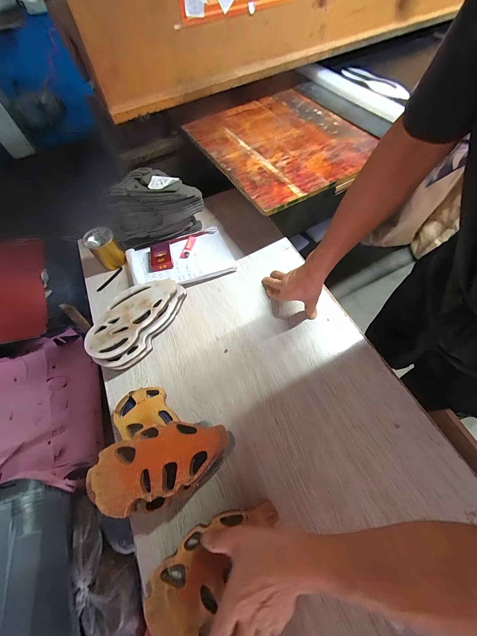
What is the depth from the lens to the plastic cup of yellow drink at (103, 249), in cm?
68.4
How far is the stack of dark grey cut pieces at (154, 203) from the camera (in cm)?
70.6
